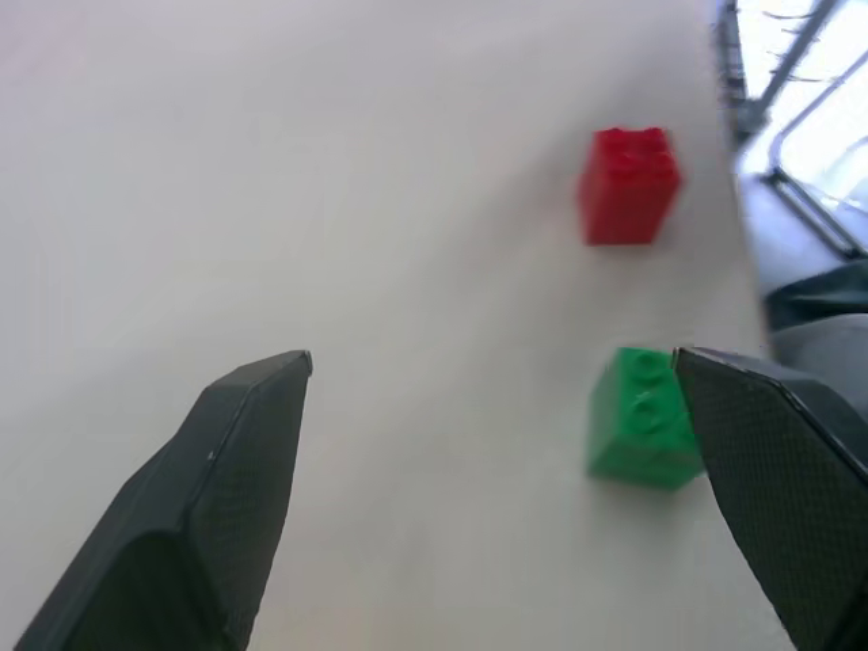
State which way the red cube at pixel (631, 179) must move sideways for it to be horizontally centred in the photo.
left

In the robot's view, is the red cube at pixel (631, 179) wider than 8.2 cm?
No

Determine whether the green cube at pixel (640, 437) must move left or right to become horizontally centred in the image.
left

